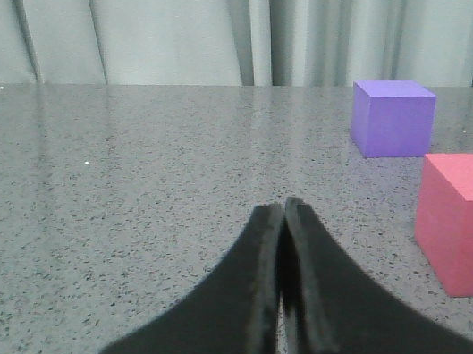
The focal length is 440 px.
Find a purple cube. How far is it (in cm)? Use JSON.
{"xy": [392, 113], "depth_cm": 39.5}
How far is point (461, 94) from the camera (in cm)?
63.1
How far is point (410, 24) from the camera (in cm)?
66.7
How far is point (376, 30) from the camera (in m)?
0.646
